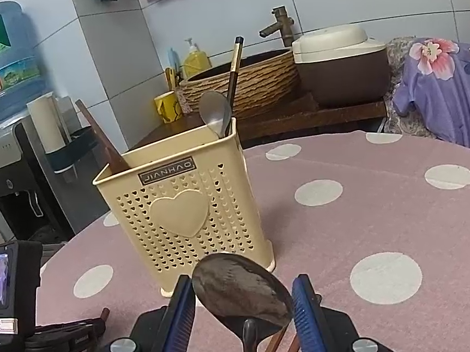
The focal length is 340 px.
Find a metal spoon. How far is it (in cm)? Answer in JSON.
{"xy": [215, 111], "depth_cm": 32.5}
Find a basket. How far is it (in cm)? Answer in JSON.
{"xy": [184, 204], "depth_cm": 30.6}
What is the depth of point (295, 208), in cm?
44.9
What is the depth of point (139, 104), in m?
1.146
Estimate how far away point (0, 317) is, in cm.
19.5
